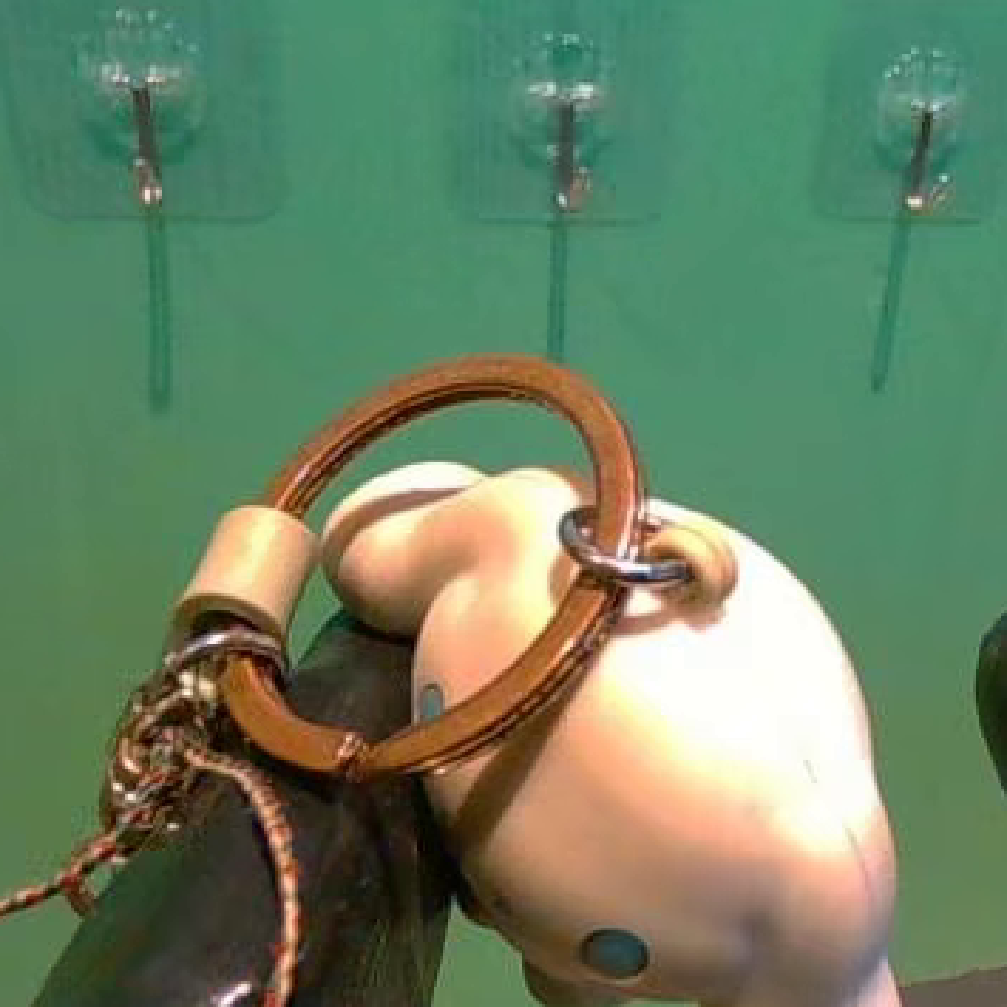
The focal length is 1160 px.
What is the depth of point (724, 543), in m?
0.077
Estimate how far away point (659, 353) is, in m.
0.307
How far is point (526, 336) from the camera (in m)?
0.296
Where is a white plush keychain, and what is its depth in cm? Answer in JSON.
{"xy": [676, 838], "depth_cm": 7.3}
